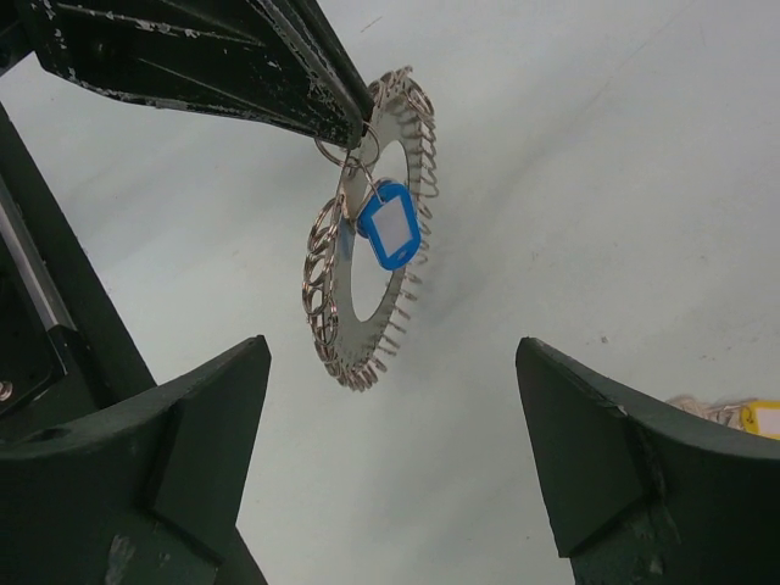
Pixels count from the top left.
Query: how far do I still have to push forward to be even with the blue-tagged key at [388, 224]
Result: The blue-tagged key at [388, 224] is 5.2 centimetres ahead.
